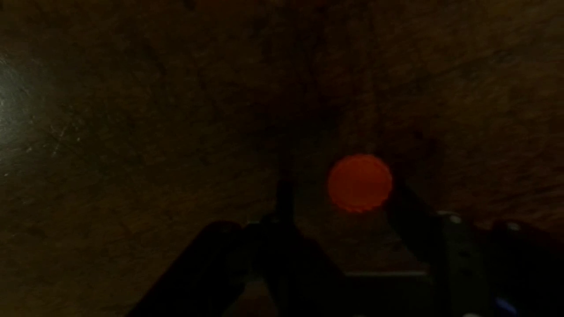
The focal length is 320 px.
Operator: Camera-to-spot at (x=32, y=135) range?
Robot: Roughly 16.3 cm.
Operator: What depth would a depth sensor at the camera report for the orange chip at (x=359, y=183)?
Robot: Roughly 15.1 cm.
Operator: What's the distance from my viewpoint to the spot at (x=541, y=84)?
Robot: Roughly 13.4 cm.
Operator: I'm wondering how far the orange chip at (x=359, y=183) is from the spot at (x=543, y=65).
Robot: Roughly 8.7 cm.
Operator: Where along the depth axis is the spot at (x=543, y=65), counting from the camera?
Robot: Roughly 13.1 cm.
